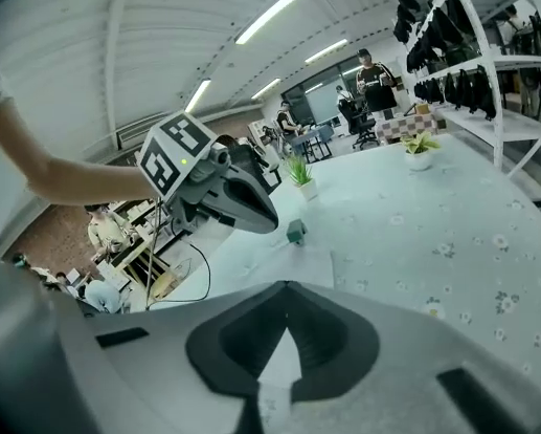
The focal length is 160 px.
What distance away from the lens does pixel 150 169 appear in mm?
156

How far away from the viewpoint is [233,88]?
390.9 cm

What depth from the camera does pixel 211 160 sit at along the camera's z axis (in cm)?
19.7

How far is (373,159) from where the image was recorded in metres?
0.415

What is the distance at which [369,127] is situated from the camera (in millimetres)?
2733

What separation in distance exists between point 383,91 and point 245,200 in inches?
92.88

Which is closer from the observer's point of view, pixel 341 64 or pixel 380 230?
pixel 380 230

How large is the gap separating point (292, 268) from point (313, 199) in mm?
214

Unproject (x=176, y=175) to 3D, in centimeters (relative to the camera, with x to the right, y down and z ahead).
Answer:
(-10.0, -4.2, 15.1)

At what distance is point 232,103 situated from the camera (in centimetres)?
444.8

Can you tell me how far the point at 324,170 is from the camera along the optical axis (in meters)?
0.533

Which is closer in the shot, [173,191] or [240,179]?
[173,191]

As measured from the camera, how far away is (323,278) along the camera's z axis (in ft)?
0.648

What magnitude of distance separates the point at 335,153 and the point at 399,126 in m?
2.322

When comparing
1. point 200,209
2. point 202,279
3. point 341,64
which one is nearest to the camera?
point 200,209

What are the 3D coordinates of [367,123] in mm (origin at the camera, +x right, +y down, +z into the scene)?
(2121, -2057, 2730)

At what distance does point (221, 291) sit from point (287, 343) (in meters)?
0.162

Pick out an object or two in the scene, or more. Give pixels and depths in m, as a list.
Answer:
- small green stapler (295, 233): 0.247 m
